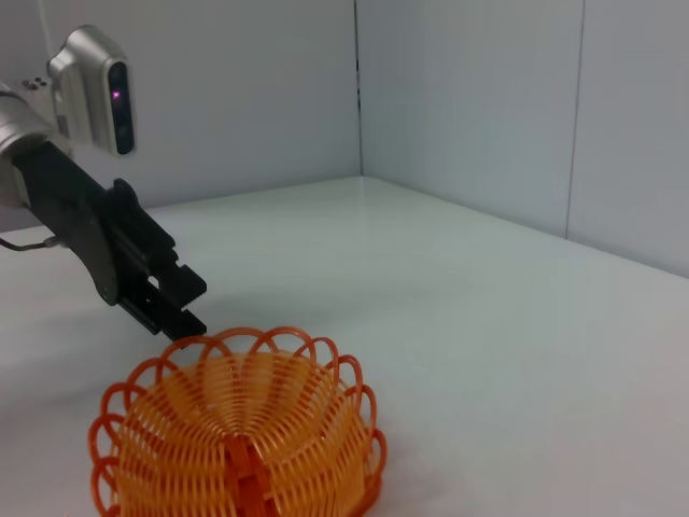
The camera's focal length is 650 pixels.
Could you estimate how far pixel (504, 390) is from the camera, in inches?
14.9in.
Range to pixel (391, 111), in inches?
35.2in.
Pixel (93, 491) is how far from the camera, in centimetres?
29.8cm.
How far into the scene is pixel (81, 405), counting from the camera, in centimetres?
38.4cm.
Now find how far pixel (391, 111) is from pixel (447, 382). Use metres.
0.575m.
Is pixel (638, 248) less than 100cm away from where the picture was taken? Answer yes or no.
Yes.
